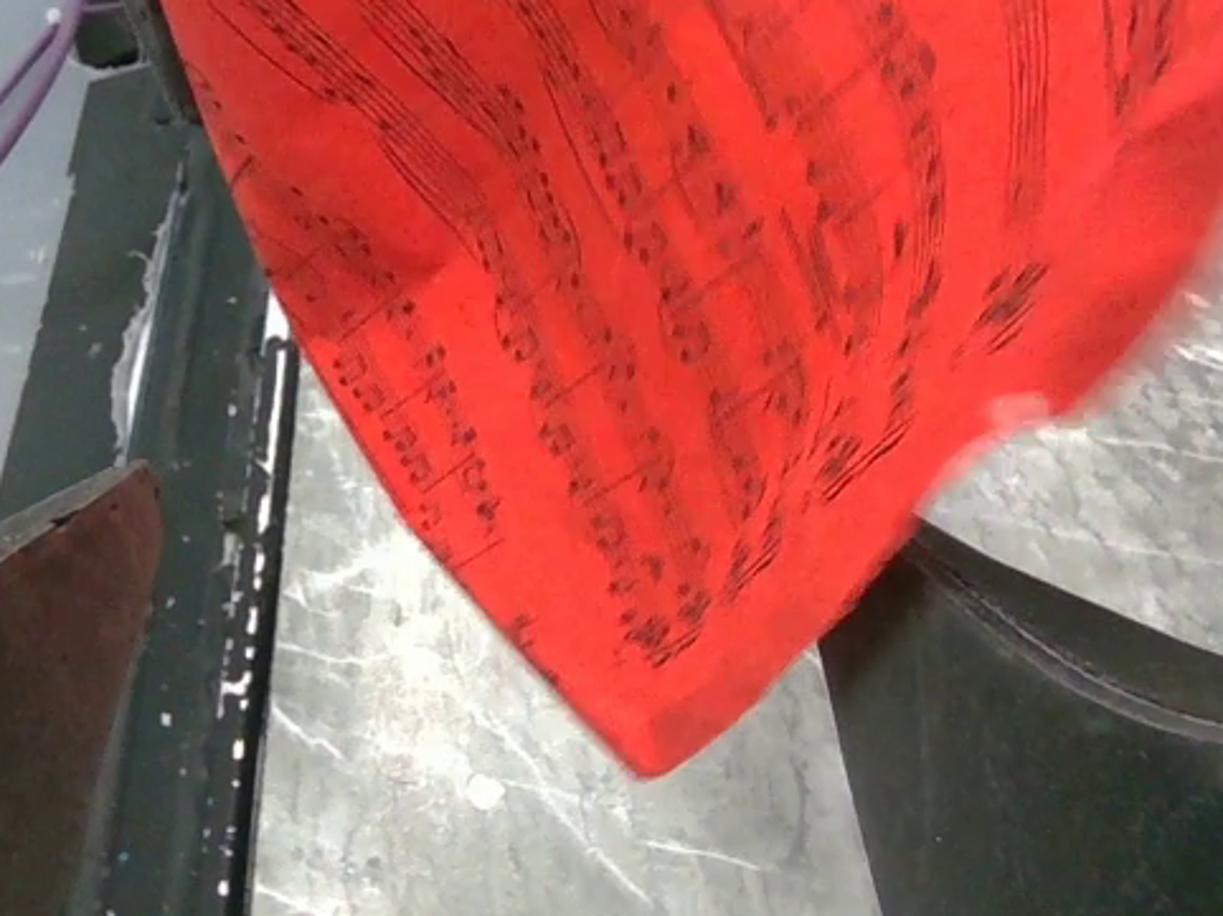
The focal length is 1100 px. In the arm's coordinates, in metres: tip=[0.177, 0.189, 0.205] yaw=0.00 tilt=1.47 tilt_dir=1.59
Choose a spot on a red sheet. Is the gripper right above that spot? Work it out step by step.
Red sheet: at (671, 150)
Going straight down, the gripper lands at: (667, 811)
Offset right in the picture ≈ 0.031 m
Offset up in the picture ≈ 0.067 m
Picture right, in the arm's axes = (cos(yaw), sin(yaw)) = (cos(0.00), sin(0.00)) = (1.000, 0.000)
Picture up, in the arm's axes = (-sin(yaw), cos(yaw)) = (0.000, 1.000)
Move = offset right × picture right + offset up × picture up = 0.031 × (1.000, 0.000) + 0.067 × (0.000, 1.000) = (0.031, 0.067) m
New position = tip + move = (0.177, 0.189) + (0.031, 0.067) = (0.208, 0.256) m
Length of the move = √(0.031² + 0.067²) = 0.074 m
Lined up (within 0.02 m)? 0.074 ≥ 0.02, so no
